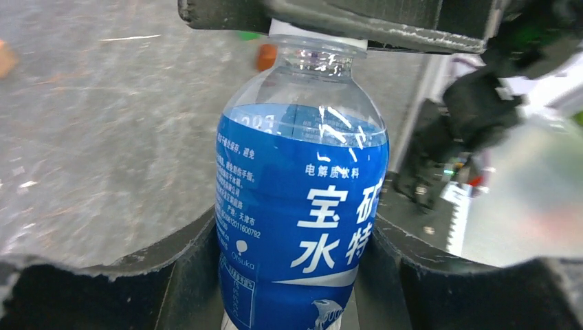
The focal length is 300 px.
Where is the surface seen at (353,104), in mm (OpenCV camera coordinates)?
(17, -18, 87)

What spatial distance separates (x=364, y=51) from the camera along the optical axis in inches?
3.38

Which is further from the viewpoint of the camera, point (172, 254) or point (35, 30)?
point (35, 30)

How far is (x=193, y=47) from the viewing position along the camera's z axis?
414mm

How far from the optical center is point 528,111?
0.582 m

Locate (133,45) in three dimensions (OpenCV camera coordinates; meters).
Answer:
(-0.213, -0.158, 0.387)

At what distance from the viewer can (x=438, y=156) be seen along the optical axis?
421mm

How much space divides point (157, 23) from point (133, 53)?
2.53 inches

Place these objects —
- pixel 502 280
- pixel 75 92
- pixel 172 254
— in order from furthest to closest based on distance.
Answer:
pixel 75 92
pixel 172 254
pixel 502 280

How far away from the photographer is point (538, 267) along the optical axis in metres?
0.037

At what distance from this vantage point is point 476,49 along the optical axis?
0.091 m

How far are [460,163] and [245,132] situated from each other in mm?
445

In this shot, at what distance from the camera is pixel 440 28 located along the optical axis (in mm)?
97

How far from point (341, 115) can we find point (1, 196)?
349 millimetres

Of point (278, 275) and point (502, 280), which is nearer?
point (502, 280)

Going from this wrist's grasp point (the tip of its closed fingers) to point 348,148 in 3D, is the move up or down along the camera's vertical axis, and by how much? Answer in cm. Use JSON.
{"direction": "up", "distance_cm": 2.3}

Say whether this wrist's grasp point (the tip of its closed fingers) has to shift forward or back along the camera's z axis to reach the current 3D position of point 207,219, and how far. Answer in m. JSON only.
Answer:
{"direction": "back", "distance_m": 0.040}

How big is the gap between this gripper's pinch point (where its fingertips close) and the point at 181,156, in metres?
0.235

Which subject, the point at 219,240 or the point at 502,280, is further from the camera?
the point at 219,240

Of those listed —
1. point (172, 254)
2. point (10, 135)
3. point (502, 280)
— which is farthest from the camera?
point (10, 135)

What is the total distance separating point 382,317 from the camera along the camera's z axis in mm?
89

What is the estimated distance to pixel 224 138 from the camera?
3.25 inches

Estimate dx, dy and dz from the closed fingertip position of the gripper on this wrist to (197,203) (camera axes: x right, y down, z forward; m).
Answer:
(-0.106, 0.022, 0.177)

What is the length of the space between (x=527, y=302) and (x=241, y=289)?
72 millimetres

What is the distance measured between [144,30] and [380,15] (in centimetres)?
42.4

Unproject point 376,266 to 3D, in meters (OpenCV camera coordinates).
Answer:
(0.025, 0.032, 0.094)

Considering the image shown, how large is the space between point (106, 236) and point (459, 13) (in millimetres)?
327
